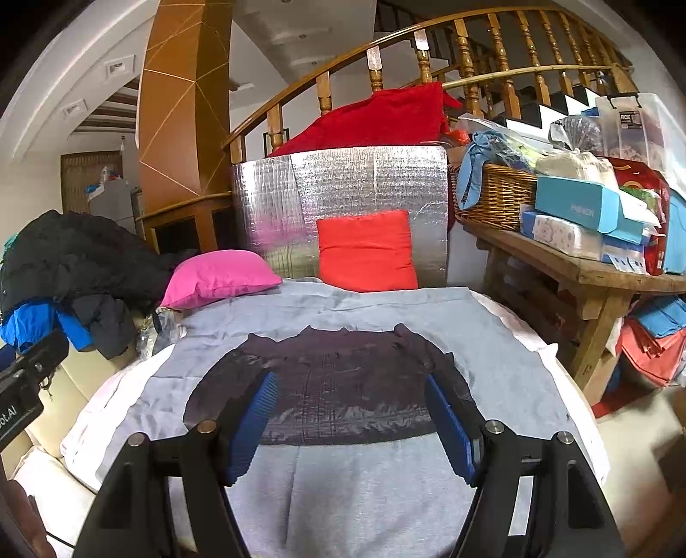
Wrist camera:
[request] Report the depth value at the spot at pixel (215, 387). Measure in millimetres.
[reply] Maybe 452 millimetres.
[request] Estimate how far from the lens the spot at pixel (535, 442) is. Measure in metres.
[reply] The depth is 0.07 metres.
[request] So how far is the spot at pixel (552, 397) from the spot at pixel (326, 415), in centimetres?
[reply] It comes to 46 centimetres.
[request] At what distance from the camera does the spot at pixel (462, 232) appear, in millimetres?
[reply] About 1153 millimetres.
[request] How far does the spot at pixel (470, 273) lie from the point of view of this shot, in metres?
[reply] Approximately 1.24 metres.
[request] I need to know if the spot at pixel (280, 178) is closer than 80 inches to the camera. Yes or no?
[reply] yes
